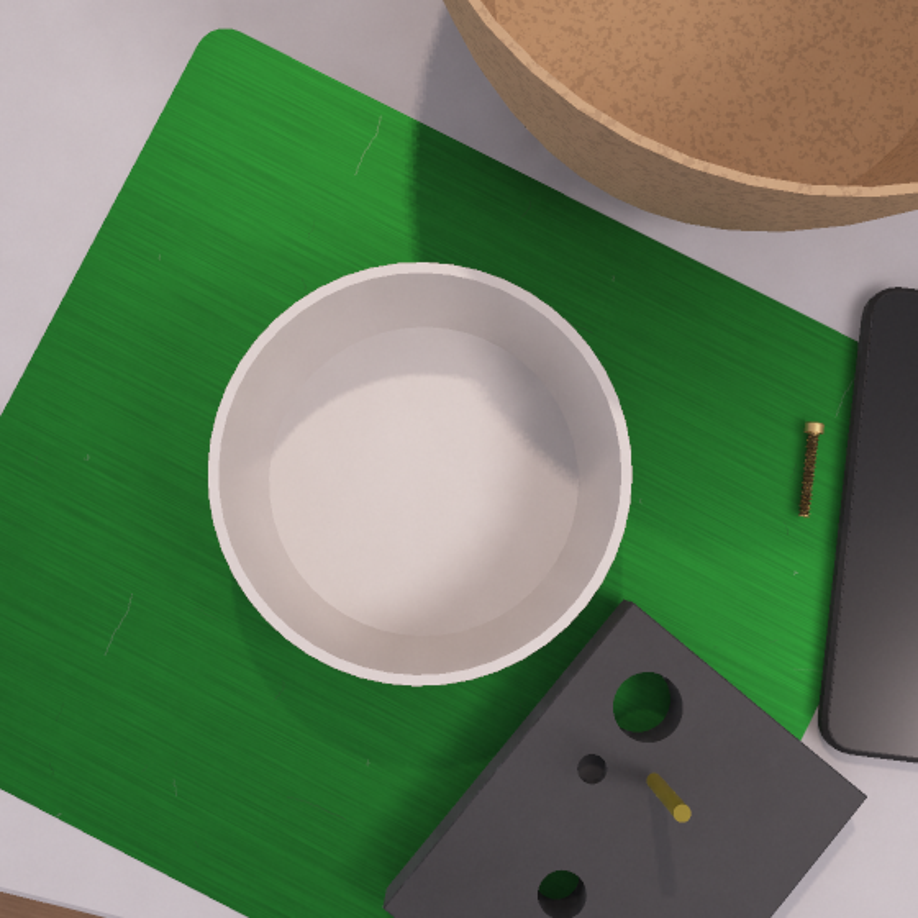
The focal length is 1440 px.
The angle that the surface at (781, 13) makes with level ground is 0 degrees.
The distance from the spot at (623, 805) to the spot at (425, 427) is 0.134 metres.
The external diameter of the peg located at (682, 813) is 0.005 metres.
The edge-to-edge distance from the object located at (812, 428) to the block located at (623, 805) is 0.057 metres.
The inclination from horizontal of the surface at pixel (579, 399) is 77 degrees.
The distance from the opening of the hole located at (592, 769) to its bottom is 0.008 metres.
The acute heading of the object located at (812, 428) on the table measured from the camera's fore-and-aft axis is 5 degrees.
